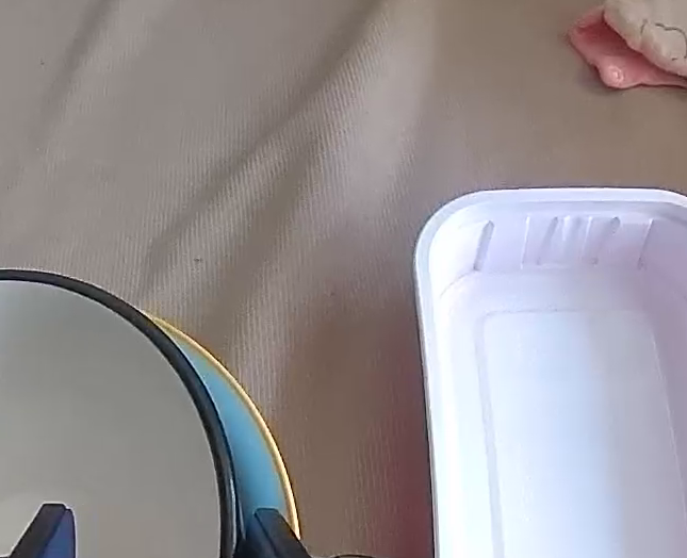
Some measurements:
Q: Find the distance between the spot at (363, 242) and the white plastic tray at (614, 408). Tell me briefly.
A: About 10.5 cm, straight-line.
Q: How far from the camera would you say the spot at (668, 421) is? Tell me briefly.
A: Looks like 25.0 cm.
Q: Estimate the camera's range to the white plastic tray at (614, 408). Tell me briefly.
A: Approximately 25.2 cm.
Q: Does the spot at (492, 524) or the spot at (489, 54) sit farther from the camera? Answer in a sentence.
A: I think the spot at (489, 54).
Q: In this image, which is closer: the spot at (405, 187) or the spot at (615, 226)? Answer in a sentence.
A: The spot at (615, 226) is nearer the lens.
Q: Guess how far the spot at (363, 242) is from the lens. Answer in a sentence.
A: It's 28.4 cm away.
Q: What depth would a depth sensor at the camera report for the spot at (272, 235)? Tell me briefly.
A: Somewhere near 28.5 cm.
